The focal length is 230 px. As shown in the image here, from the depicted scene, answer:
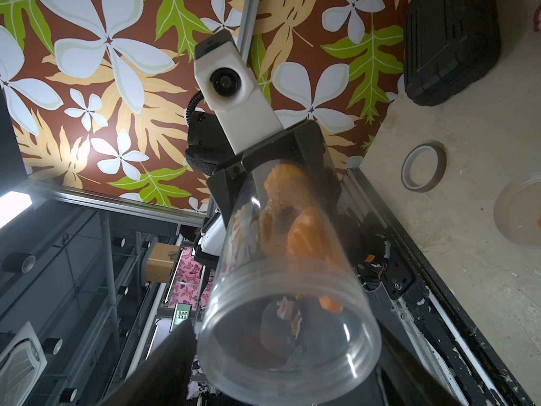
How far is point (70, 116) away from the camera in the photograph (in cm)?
60.2

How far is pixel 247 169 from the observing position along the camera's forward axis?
0.194m

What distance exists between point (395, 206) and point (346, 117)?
0.935 ft

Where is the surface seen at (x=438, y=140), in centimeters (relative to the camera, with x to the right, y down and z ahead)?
(32.8, -11.4, 43.2)

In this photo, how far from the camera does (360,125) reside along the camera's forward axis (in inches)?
26.36

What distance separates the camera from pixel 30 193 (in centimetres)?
67.2

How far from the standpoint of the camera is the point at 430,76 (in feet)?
1.293

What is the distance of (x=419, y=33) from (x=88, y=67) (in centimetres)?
73.1

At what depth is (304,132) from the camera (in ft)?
0.594

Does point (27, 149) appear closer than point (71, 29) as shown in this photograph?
No

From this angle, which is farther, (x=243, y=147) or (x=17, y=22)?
(x=17, y=22)

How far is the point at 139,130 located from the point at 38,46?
0.238 m

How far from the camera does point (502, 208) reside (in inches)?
8.30

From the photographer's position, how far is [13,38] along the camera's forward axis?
1.675ft

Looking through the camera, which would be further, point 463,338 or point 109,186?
point 109,186

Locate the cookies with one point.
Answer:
[305,232]

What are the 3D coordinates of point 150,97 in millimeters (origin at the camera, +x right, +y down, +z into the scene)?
(-305, -250, 589)

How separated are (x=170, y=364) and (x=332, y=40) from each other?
0.659 m
